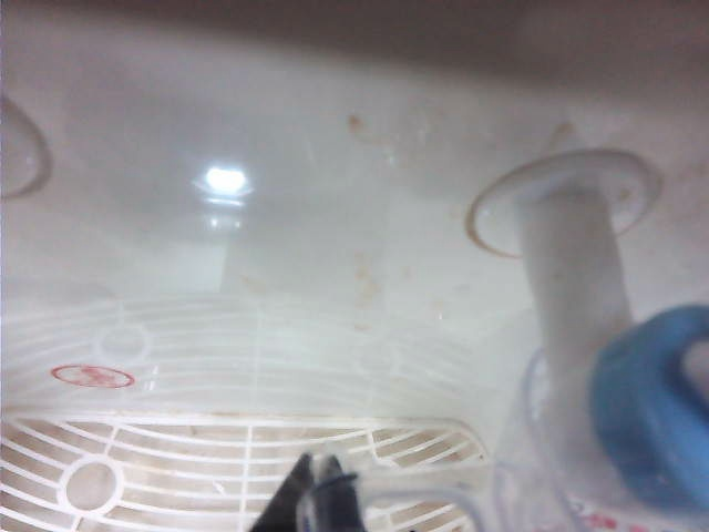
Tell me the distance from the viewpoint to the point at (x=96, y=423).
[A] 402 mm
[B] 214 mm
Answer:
[B]
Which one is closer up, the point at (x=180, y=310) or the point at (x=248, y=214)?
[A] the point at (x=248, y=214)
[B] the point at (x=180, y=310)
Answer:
[A]
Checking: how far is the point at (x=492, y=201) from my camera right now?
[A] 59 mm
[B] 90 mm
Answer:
[B]
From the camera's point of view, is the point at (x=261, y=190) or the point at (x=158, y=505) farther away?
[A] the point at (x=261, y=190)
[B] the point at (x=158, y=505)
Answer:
[B]
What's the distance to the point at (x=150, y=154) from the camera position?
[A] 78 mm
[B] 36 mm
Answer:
[A]
